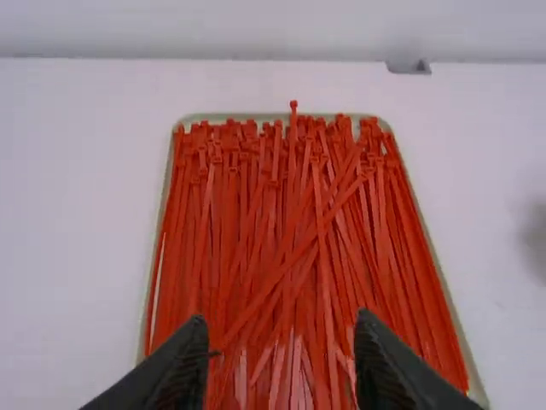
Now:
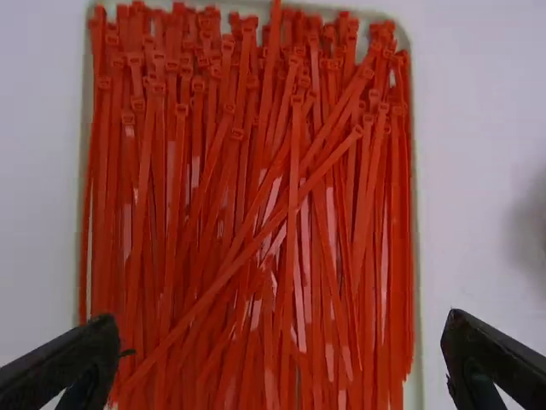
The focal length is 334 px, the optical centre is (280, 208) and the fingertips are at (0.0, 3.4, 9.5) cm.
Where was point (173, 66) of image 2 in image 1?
[227, 149]
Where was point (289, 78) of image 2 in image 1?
[307, 148]
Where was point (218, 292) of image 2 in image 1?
[265, 300]
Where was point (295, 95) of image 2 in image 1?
[312, 156]
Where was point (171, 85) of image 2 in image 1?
[225, 160]
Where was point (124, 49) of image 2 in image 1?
[194, 146]
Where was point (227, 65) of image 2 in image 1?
[263, 146]
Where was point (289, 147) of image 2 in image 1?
[312, 189]
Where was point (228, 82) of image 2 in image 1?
[264, 155]
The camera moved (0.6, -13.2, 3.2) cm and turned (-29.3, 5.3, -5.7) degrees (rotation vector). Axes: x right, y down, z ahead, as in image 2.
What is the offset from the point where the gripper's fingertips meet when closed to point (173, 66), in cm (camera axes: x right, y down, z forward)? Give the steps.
In image 1: (227, 149)
Lens distortion: small
Without the rotation = (227, 149) rotated by (29.3, -5.3, 5.7) degrees = (193, -79)
Shift in y = -79 − 66 = -145 px
Pixels from centre = -79 − 208 = -287 px
Depth = (focal length × move down − pixels from centre × move ahead) ÷ shift = (334 × (-13.2) − (-287) × 3.2) ÷ (-145) = (-4408.8 − (-918.4)) ÷ (-145) = -3490.4 ÷ (-145) = 24.1 cm
Right of the camera = (x − centre x) × depth ÷ focal length = (173 − 280) × 24.1 ÷ 334 = -7.7 cm
Down from the camera = (y − centre y) × depth ÷ focal length = (66 − 208) × 24.1 ÷ 334 = -10.2 cm
Offset = (right, down, depth) − fingertips = (-7.7, -10.2, 24.1) − (0.0, 3.4, 9.5) = (-7.7, -13.6, 14.6) cm
Would closing now pinch that exact spot? no
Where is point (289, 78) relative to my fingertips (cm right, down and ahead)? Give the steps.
In image 1: (307, 148)
Lens distortion: small
Without the rotation = (307, 148) rotated by (29.3, -5.3, 5.7) degrees = (296, -63)
Shift in y = -63 − 78 = -141 px
Pixels from centre = -63 − 208 = -271 px
Depth = (focal length × move down − pixels from centre × move ahead) ÷ shift = (334 × (-13.2) − (-271) × 3.2) ÷ (-141) = (-4408.8 − (-867.2)) ÷ (-141) = -3541.6 ÷ (-141) = 25.1 cm
Right of the camera = (x − centre x) × depth ÷ focal length = (289 − 280) × 25.1 ÷ 334 = 0.7 cm
Down from the camera = (y − centre y) × depth ÷ focal length = (78 − 208) × 25.1 ÷ 334 = -9.8 cm
Offset = (right, down, depth) − fingertips = (0.7, -9.8, 25.1) − (0.0, 3.4, 9.5) = (0.7, -13.2, 15.6) cm
Would closing now pinch that exact spot? no
